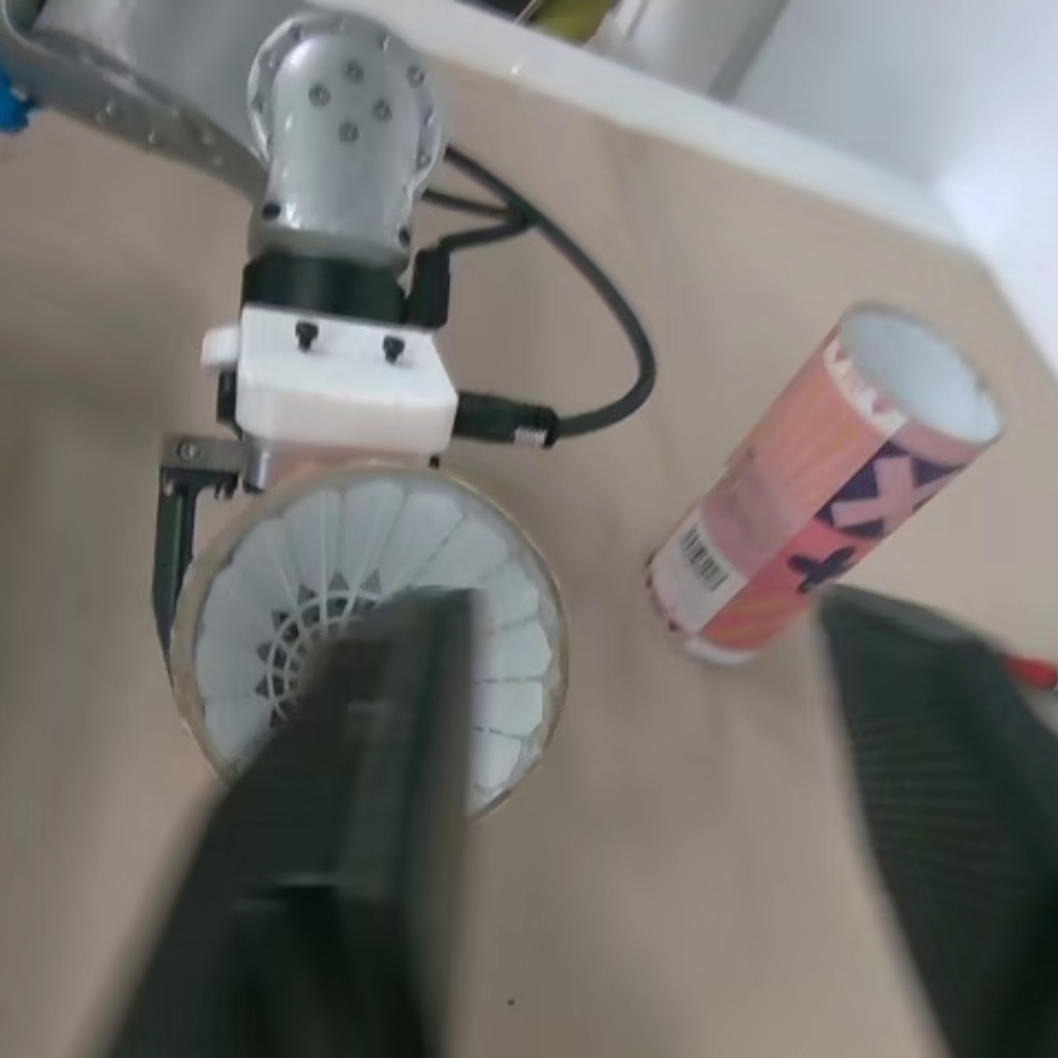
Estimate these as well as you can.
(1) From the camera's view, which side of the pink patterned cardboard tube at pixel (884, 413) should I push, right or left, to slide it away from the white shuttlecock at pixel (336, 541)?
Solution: left
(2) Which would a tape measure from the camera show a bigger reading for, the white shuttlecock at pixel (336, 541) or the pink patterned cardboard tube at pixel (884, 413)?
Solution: the pink patterned cardboard tube
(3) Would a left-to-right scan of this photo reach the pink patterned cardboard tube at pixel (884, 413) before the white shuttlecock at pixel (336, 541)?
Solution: no
